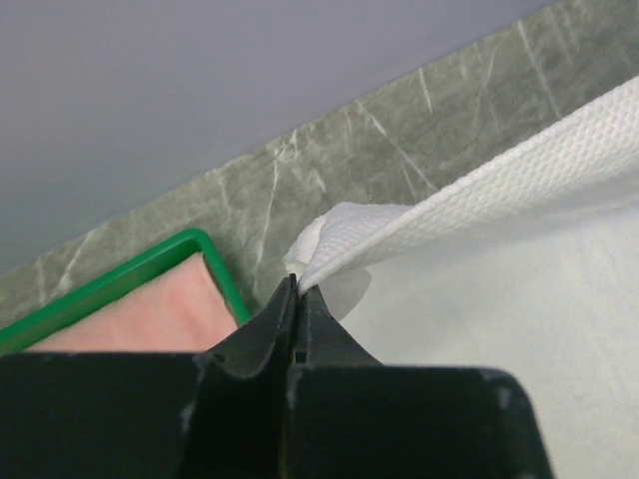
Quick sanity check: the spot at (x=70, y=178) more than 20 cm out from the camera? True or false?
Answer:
true
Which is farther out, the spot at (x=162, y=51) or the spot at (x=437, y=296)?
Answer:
spot at (x=437, y=296)
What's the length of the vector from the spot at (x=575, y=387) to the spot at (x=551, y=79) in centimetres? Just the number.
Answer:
36.3
